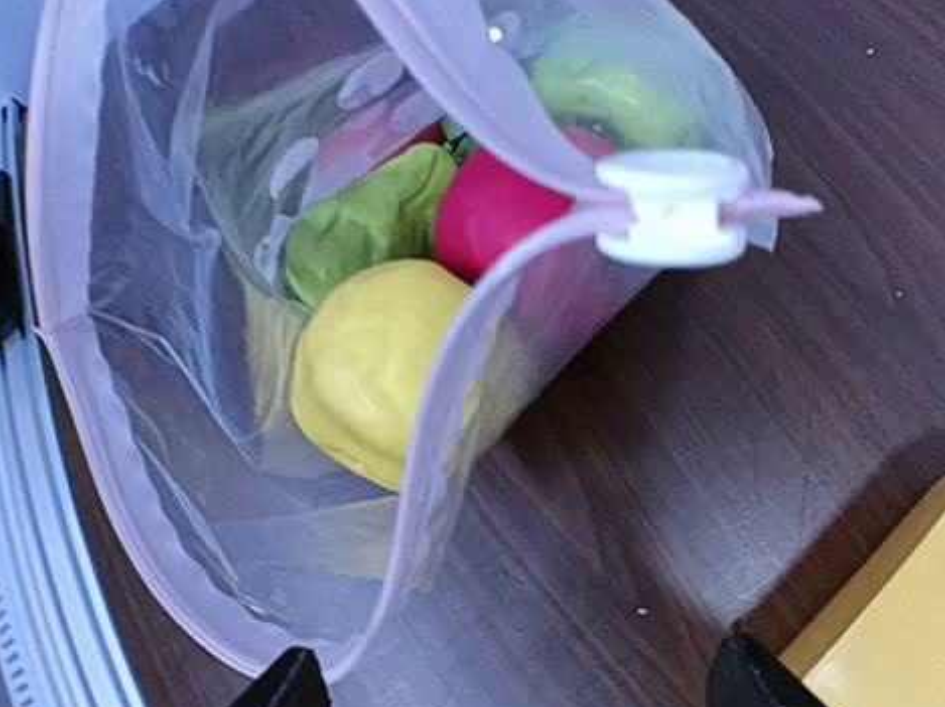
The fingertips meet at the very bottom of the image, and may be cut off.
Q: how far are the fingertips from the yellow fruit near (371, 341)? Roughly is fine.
13 cm

